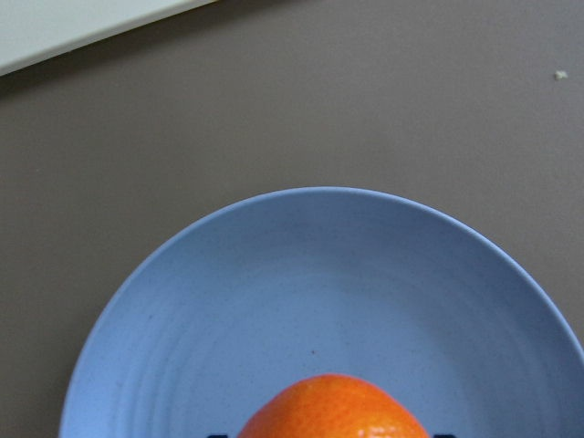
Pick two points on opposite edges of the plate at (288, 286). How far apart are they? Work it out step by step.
True size ≈ 19.8 cm
Edges: (103, 312), (558, 312)
Size in pixels = 558 - 103 = 455 px
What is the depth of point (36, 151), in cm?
22.6
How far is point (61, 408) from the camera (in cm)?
20.7
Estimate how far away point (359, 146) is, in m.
0.218
